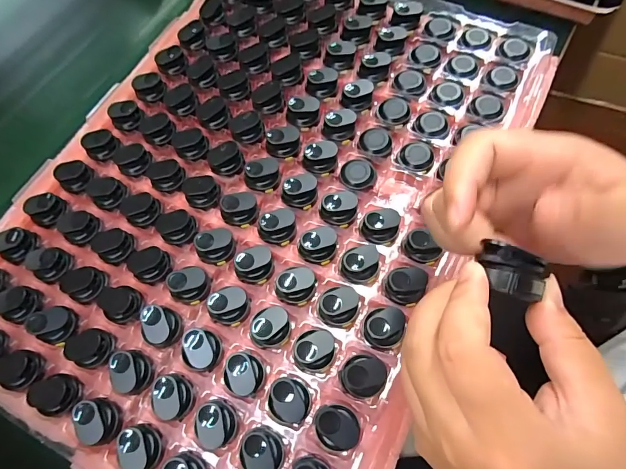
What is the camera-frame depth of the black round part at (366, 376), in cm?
25.0
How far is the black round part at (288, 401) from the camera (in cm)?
25.1
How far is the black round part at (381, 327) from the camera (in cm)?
26.4
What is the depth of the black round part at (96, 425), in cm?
25.0
